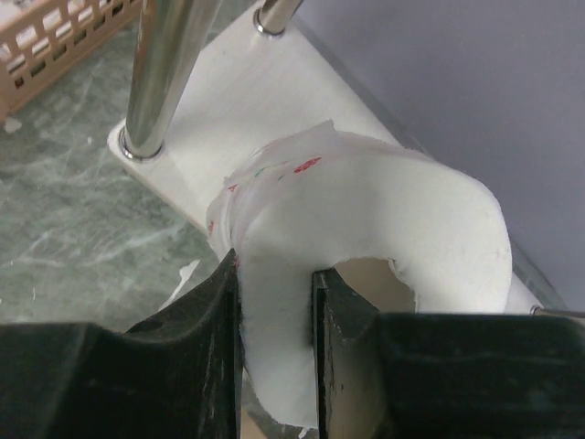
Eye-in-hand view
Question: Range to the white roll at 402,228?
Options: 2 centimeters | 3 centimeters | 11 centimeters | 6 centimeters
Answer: 11 centimeters

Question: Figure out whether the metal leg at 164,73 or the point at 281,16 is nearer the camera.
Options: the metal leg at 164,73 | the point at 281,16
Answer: the metal leg at 164,73

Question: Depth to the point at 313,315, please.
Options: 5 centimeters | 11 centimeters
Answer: 11 centimeters

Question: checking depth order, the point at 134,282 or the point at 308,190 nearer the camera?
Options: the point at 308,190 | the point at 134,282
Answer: the point at 308,190

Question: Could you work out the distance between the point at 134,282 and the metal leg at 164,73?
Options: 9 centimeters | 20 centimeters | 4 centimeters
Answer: 20 centimeters

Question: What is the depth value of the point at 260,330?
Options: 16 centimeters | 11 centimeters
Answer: 11 centimeters

